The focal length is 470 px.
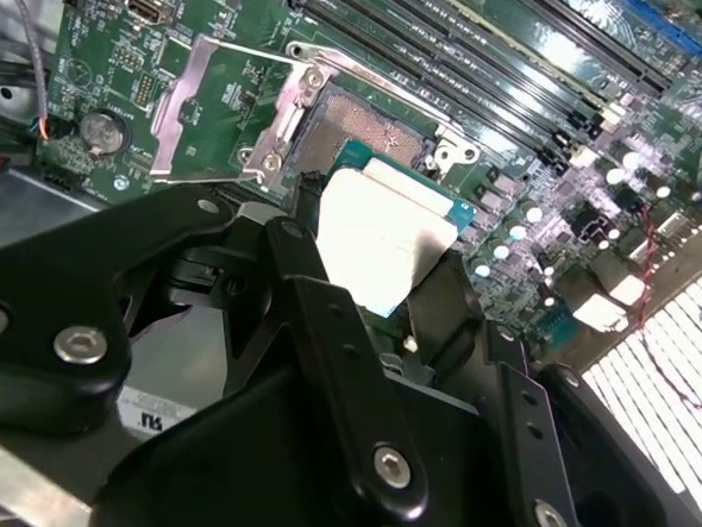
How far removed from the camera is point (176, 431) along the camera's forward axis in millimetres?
64

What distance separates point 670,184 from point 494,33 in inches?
4.73

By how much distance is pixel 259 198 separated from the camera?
24.4 cm

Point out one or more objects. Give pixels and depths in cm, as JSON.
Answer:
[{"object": "cpu cover", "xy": [218, 105], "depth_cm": 22.0}]

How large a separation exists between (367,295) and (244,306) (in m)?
0.059

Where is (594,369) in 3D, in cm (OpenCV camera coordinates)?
(13.1, 5.7, 25.5)

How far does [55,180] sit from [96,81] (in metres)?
0.058

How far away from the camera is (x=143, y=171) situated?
24.0 cm

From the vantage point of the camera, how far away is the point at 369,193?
139 mm

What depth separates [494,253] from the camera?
252mm

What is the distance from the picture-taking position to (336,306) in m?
0.091

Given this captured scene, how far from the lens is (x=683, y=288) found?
22.9cm

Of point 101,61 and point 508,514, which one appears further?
point 101,61

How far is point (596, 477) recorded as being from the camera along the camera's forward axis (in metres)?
0.097

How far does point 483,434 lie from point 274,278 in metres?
0.051

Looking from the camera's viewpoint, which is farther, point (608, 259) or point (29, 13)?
point (608, 259)

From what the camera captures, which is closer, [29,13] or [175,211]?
[175,211]

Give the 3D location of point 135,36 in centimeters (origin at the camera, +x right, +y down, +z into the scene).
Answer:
(-9.6, -10.1, 20.4)
